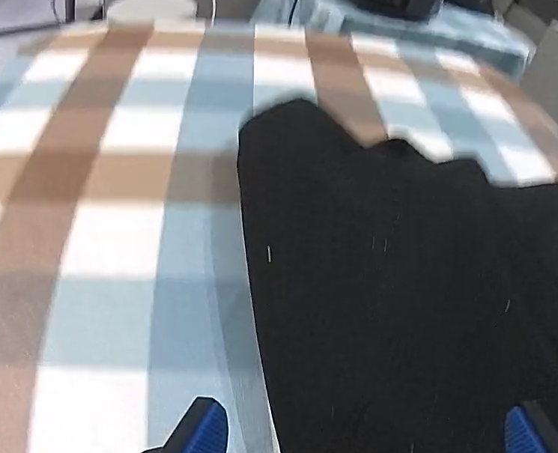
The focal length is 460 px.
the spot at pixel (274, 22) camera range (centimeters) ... 127
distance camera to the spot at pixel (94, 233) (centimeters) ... 30
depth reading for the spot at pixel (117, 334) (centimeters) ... 25
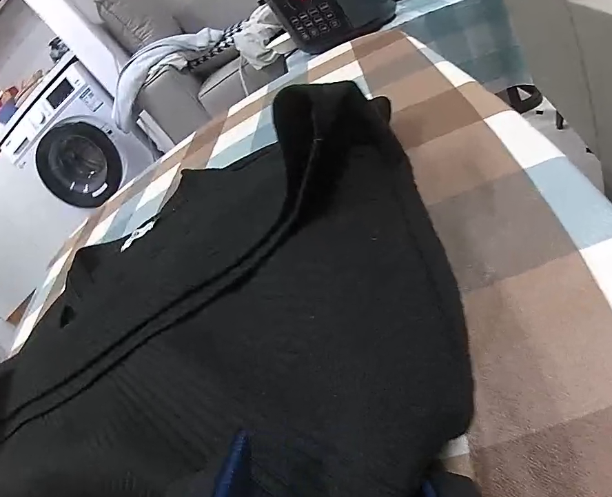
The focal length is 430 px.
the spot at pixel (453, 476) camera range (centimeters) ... 9
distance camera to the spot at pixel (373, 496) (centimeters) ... 10
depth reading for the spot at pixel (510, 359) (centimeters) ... 13
